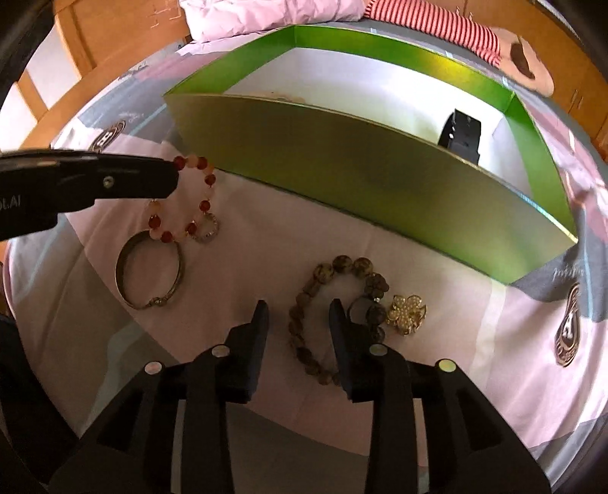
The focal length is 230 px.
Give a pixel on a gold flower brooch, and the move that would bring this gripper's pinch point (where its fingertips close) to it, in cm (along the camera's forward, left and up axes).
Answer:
(406, 313), offset (-1.8, -5.5, 0.2)

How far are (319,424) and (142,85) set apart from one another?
1.878 ft

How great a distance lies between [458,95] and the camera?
0.18 meters

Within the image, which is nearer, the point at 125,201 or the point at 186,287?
the point at 186,287

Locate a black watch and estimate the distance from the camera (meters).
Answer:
(461, 133), 0.103 meters

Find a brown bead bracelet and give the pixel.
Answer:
(323, 275)

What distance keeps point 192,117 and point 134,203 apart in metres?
0.10

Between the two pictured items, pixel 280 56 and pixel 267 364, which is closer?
pixel 267 364

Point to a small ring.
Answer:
(207, 227)

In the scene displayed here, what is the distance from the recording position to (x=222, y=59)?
14.0 cm

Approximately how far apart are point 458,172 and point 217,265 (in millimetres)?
140

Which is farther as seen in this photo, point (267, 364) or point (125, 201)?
point (125, 201)

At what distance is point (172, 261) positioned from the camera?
0.460 ft

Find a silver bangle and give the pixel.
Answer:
[150,269]

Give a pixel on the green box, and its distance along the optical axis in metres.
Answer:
[342,171], 0.118 metres

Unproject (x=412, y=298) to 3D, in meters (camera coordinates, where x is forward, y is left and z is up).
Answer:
(0.114, -0.061, -0.027)

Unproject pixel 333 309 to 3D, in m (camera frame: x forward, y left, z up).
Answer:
(0.108, -0.016, -0.029)

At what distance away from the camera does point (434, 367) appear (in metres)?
0.07

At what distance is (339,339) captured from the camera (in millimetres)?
87

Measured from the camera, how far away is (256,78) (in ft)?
0.63

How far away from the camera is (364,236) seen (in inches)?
5.59

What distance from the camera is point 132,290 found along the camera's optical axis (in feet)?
0.43

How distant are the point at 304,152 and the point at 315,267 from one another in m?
0.07
